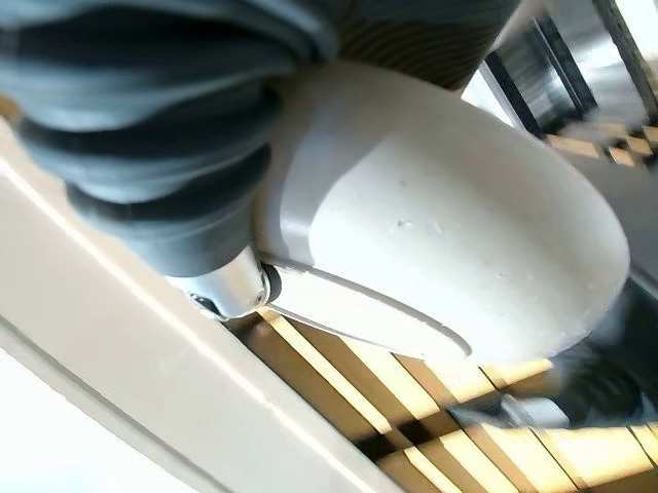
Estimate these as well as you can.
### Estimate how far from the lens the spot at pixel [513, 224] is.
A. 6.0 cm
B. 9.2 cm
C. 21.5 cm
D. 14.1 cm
B

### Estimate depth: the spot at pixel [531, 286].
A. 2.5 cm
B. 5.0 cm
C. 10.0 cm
C

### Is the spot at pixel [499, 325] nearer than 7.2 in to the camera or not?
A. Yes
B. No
A

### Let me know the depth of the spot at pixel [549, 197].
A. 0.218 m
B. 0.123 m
B

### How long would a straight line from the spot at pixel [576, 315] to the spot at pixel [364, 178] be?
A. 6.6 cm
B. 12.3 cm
B

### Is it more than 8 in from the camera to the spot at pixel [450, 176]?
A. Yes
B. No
B

